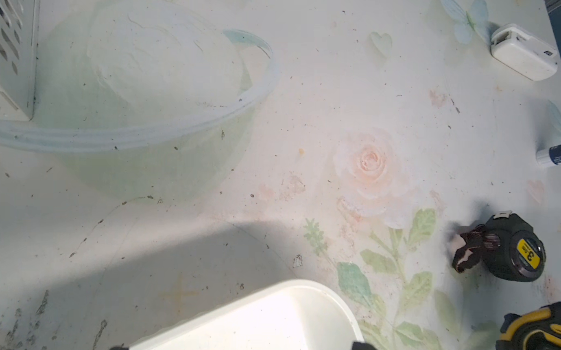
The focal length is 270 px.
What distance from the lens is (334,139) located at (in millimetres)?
317

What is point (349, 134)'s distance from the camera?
0.329 metres

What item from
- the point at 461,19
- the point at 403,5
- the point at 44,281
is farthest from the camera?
the point at 461,19

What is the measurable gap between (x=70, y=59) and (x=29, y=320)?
0.196m

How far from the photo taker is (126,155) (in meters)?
0.217

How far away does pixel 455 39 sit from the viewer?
1.514ft

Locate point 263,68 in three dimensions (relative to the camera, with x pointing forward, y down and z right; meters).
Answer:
(0.299, -0.106, -0.020)

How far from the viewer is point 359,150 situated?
0.330 metres

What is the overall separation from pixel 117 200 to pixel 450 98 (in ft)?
1.433

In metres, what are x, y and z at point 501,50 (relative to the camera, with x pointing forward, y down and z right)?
(0.477, -0.172, 0.322)

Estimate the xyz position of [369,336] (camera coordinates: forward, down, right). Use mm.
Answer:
(278, 151, 86)

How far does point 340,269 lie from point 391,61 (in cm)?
26.4

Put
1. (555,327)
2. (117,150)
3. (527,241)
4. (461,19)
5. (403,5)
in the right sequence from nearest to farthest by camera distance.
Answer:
(117,150)
(555,327)
(527,241)
(403,5)
(461,19)

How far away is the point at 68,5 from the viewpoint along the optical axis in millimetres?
225

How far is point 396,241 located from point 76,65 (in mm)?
356

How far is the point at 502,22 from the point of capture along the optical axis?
52.5 centimetres

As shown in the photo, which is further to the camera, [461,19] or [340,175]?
[461,19]

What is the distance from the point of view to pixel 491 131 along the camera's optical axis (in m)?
0.444

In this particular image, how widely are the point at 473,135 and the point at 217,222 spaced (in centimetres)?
37.8

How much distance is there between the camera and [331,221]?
0.954 ft

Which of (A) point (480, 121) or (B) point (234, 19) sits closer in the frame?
(B) point (234, 19)

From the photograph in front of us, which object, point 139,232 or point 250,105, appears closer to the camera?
point 139,232

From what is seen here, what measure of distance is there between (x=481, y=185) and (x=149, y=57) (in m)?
0.431
